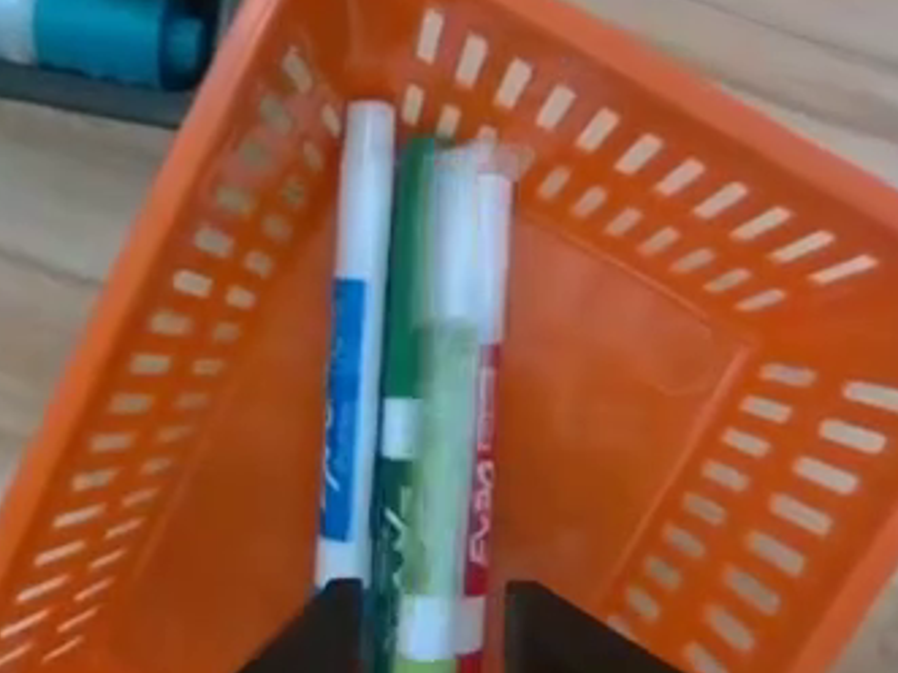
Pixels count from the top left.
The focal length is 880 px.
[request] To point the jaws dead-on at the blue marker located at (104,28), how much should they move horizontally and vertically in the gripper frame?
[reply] 5.3 centimeters left, 7.2 centimeters up
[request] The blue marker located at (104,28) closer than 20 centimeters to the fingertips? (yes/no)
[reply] Yes
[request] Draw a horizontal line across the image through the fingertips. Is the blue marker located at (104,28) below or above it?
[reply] Above
